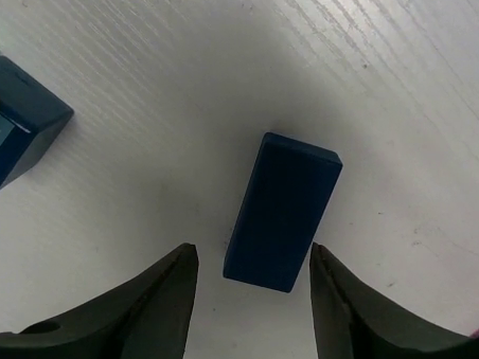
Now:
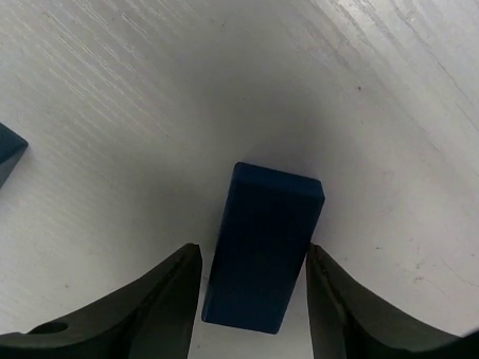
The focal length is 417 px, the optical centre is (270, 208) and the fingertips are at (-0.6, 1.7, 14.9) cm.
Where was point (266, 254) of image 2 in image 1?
[284, 213]
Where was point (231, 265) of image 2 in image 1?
[252, 223]
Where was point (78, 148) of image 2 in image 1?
[118, 116]
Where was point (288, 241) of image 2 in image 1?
[307, 203]
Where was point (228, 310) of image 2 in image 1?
[247, 267]
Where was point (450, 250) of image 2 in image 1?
[444, 216]
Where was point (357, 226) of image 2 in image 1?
[362, 192]
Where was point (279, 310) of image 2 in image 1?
[294, 268]
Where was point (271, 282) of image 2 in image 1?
[287, 239]
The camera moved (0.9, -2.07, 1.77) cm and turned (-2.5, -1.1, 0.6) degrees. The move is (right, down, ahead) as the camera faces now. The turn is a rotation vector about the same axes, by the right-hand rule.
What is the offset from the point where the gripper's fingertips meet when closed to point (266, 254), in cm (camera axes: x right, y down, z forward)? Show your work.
In image 1: (284, 213)
Lens distortion: small
Without the rotation = (284, 213) rotated by (2.5, 1.1, -0.6) degrees = (292, 195)
Disparity in y = 195 - 254 = -59 px
Pixels from centre = 195 - 208 = -13 px
Depth = (focal length * move down - pixels from centre * move ahead) / disparity = (417 * (-2.07) - (-13) * 1.77) / (-59) = (-863.19 - (-23.01)) / (-59) = -840.18 / (-59) = 14.2 cm
Right of the camera = (x - centre x) * depth / focal length = (266 - 270) * 14.2 / 417 = -0.1 cm
Down from the camera = (y - centre y) * depth / focal length = (254 - 208) * 14.2 / 417 = 1.6 cm
Offset = (right, down, depth) - fingertips = (-0.1, 1.6, 14.2) - (-0.6, 1.7, 14.9) = (0.5, -0.1, -0.7) cm
Between the fingers? yes
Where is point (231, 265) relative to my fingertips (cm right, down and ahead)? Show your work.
In image 1: (252, 223)
Lens distortion: small
Without the rotation = (252, 223) rotated by (2.5, 1.1, -0.6) degrees = (260, 205)
Disparity in y = 205 - 265 = -60 px
Pixels from centre = 205 - 208 = -3 px
Depth = (focal length * move down - pixels from centre * move ahead) / disparity = (417 * (-2.07) - (-3) * 1.77) / (-60) = (-863.19 - (-5.31)) / (-60) = -857.88 / (-60) = 14.3 cm
Right of the camera = (x - centre x) * depth / focal length = (231 - 270) * 14.3 / 417 = -1.3 cm
Down from the camera = (y - centre y) * depth / focal length = (265 - 208) * 14.3 / 417 = 2.0 cm
Offset = (right, down, depth) - fingertips = (-1.3, 2.0, 14.3) - (-0.6, 1.7, 14.9) = (-0.7, 0.3, -0.6) cm
Between the fingers? yes
